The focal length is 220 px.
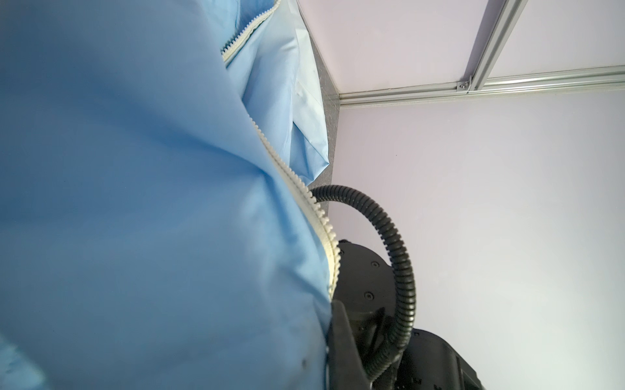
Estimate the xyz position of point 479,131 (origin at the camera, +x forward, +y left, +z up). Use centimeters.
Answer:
(62.1, -46.1, 16.2)

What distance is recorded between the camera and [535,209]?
0.560 metres

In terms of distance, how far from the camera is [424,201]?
0.655 m

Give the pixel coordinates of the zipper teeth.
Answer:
[319, 215]

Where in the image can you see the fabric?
(135, 202)

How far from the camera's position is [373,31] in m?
0.512

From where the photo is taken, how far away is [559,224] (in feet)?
1.770

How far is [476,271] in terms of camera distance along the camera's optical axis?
1.937ft

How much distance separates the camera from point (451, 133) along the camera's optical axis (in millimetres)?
646

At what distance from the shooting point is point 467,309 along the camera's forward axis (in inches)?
23.10

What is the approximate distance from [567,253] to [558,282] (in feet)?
0.229

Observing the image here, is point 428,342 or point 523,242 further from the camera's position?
point 523,242

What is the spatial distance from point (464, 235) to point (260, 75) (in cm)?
65.1

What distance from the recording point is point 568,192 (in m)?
0.540

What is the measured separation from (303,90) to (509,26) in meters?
0.426

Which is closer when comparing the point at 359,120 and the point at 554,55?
the point at 554,55

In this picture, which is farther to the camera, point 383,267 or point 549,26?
point 549,26

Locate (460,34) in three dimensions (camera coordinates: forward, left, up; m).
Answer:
(0.491, -0.323, 0.331)

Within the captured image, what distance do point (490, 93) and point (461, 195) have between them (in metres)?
0.276
